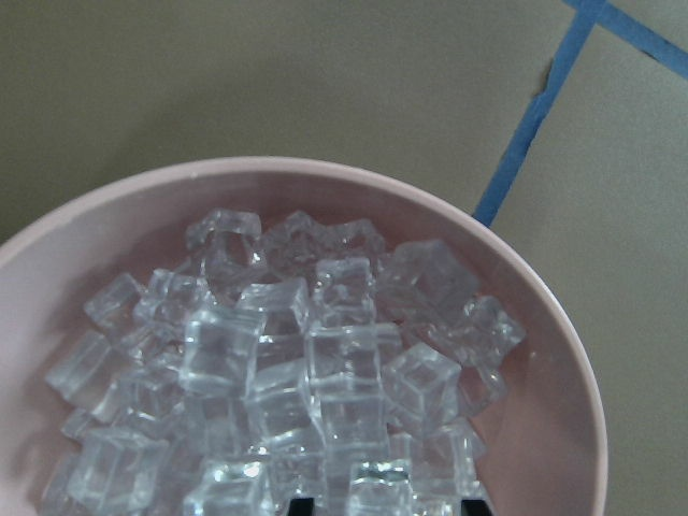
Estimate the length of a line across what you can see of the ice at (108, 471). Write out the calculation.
Actual span ≈ 2.6 cm
Edges: (78, 463), (154, 484)
Apparent span = √((154 - 78)² + (484 - 463)²) = 79 px
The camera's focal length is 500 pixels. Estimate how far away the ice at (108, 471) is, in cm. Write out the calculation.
Depth = focal length × actual span / apparent span = 500 × 2.6 / 79 = 16.5 cm
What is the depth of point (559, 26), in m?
0.22
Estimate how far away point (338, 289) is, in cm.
16.7
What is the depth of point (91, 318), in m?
0.18
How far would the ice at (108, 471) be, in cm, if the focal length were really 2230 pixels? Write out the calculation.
Depth = focal length × actual span / apparent span = 2230 × 2.6 / 79 = 73.4 cm
